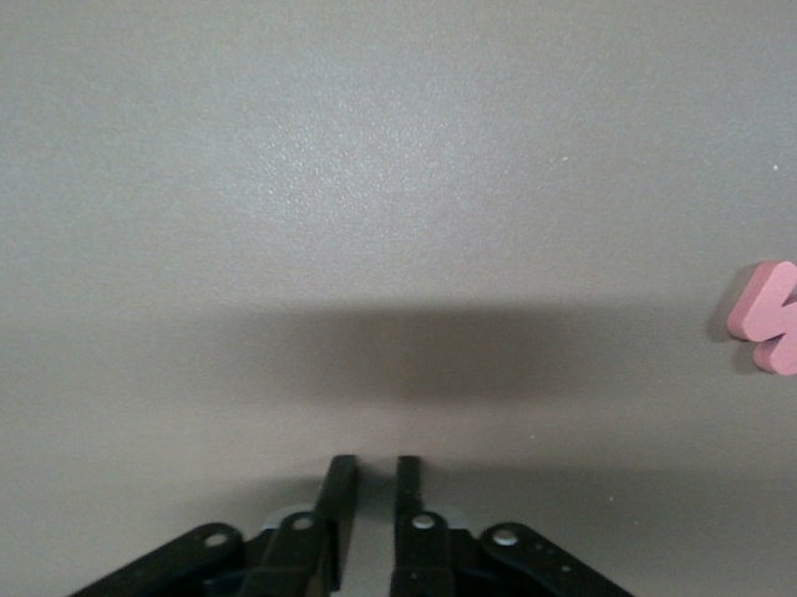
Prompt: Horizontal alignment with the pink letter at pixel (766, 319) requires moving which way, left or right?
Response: Right

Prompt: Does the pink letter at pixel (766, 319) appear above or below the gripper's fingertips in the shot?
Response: Above

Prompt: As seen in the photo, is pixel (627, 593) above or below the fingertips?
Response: Below

